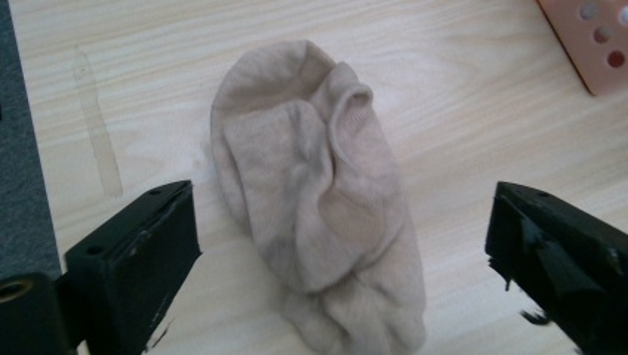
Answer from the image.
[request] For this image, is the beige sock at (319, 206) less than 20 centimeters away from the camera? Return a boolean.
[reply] true
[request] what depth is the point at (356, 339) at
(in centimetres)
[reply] 14.1
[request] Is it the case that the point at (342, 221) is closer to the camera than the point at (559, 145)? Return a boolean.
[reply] true
